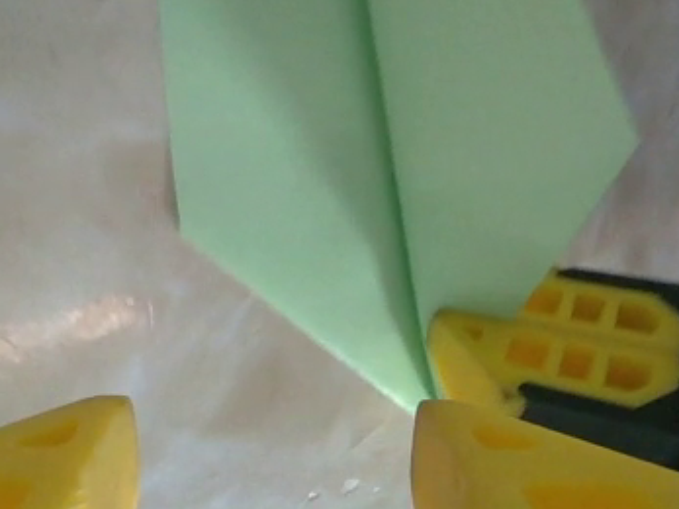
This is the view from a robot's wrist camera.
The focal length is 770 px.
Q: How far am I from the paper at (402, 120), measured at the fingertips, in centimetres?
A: 11.1 cm.
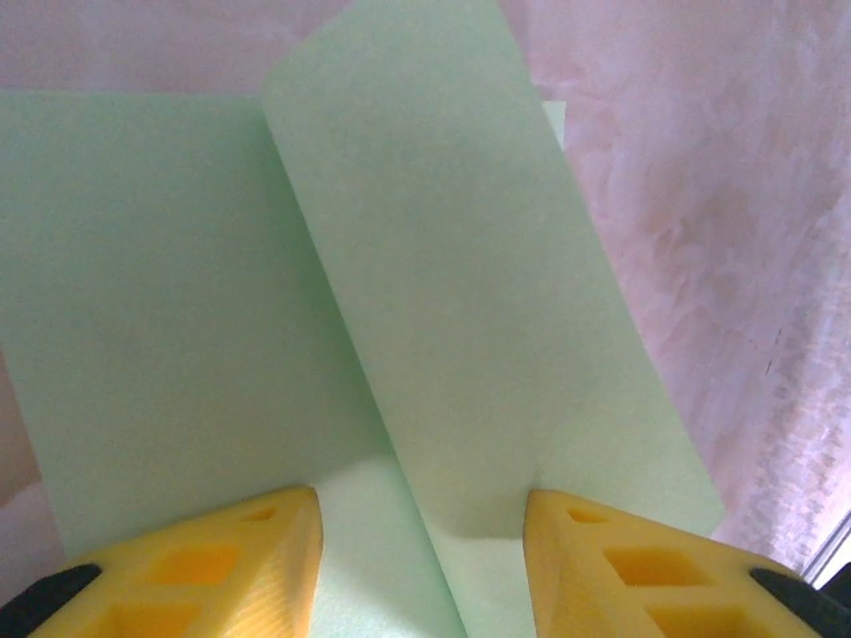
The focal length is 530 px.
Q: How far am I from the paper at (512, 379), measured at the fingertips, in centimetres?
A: 3.0 cm.
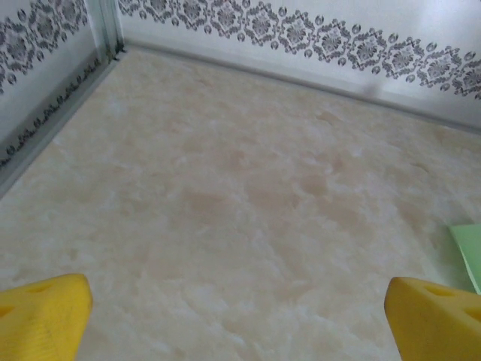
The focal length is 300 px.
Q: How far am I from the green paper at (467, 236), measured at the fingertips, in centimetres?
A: 37.7 cm.
